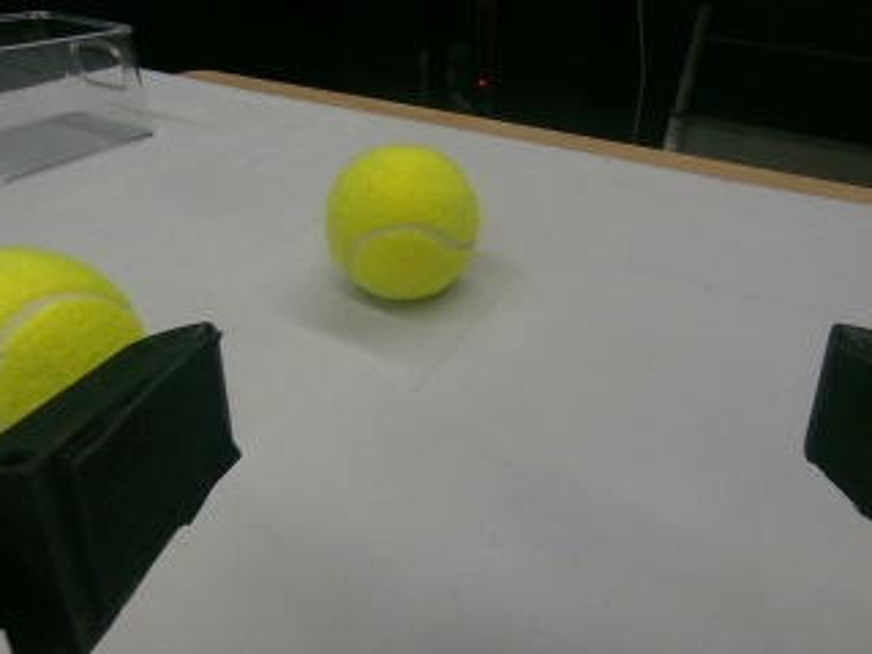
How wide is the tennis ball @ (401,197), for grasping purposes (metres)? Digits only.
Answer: 0.061
